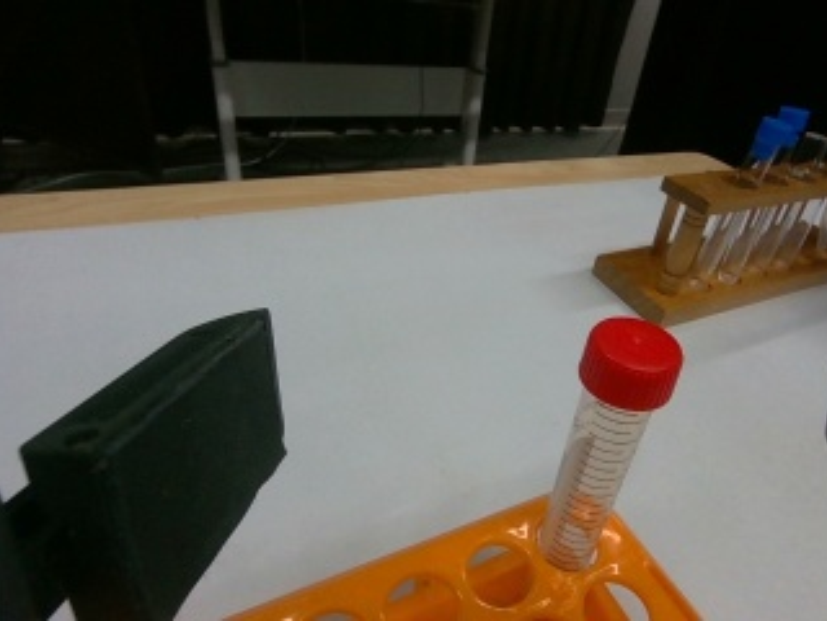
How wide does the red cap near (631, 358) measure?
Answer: 1.9 centimetres
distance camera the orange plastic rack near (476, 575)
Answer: 14.9 centimetres
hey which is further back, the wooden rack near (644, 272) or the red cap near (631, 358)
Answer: the wooden rack
